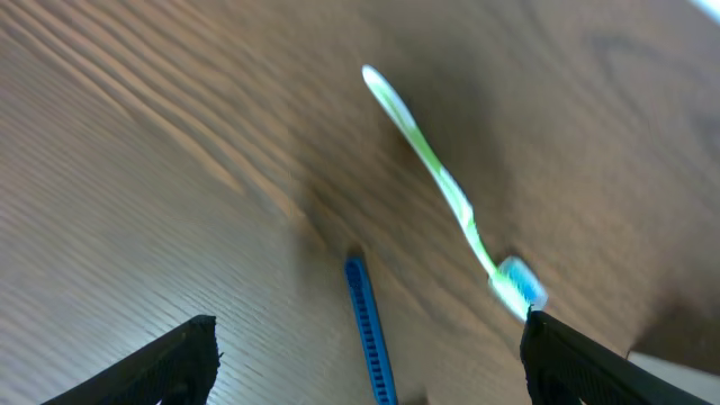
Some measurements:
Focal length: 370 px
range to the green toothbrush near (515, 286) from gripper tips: 0.18 m
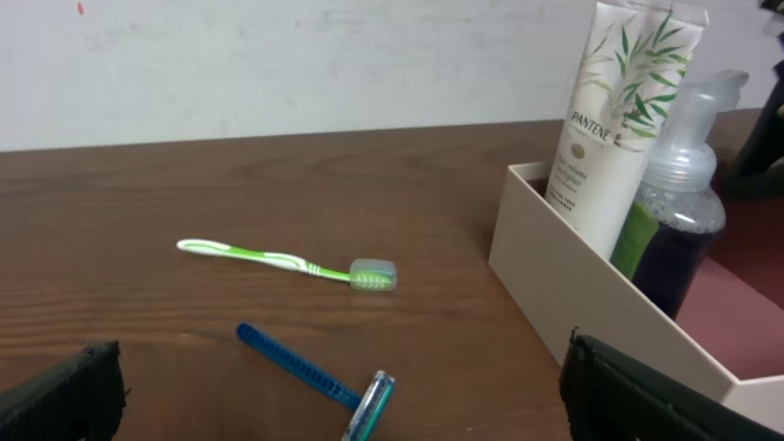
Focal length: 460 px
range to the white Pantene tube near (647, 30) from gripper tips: 0.25 m
